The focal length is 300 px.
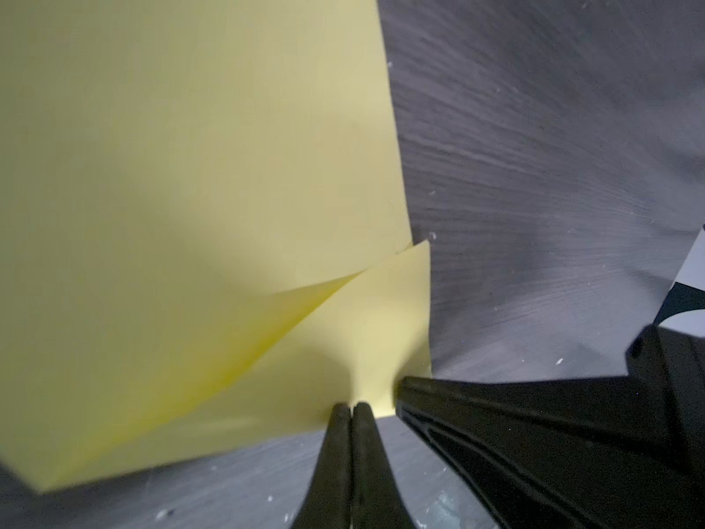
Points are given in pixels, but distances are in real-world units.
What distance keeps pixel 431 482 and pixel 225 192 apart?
20.4cm

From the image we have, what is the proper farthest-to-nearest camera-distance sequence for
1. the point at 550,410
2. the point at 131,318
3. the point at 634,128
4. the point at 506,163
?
the point at 634,128 → the point at 506,163 → the point at 550,410 → the point at 131,318

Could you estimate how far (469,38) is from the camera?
8.2 cm

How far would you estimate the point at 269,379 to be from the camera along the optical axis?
0.085 meters

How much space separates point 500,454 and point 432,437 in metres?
0.032

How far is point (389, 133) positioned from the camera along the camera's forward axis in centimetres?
7.7

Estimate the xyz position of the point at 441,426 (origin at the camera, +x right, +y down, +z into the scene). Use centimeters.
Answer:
(3.2, 5.5, 11.1)

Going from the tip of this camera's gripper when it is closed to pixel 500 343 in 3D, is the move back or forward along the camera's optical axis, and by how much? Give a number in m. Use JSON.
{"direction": "forward", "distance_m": 0.077}

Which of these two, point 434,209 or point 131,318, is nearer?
point 131,318

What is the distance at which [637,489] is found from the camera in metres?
0.072

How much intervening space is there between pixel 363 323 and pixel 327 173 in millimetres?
49

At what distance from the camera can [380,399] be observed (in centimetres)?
11.7

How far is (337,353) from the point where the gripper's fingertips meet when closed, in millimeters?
21

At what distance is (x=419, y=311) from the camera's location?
0.114 m

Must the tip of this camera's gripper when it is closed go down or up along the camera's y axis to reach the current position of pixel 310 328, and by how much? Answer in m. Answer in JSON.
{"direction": "up", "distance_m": 0.030}

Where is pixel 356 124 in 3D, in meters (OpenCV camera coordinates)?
(0.001, -0.031, 0.070)

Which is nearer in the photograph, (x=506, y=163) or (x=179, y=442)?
(x=179, y=442)

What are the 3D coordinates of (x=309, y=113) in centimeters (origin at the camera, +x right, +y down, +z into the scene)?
(-0.9, -3.0, 6.2)

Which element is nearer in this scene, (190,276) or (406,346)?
(190,276)

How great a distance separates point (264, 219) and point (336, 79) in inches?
1.29

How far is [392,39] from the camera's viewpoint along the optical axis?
68 millimetres

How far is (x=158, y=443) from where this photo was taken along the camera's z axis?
7.4 cm

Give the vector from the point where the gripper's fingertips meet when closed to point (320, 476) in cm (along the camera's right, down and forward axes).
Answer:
(-0.4, -0.4, -2.9)

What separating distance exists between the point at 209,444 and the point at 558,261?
19.3 centimetres

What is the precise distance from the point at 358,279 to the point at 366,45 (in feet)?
0.184

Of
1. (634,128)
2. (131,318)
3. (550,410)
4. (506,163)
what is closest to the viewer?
(131,318)

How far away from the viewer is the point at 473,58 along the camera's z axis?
8.5 cm
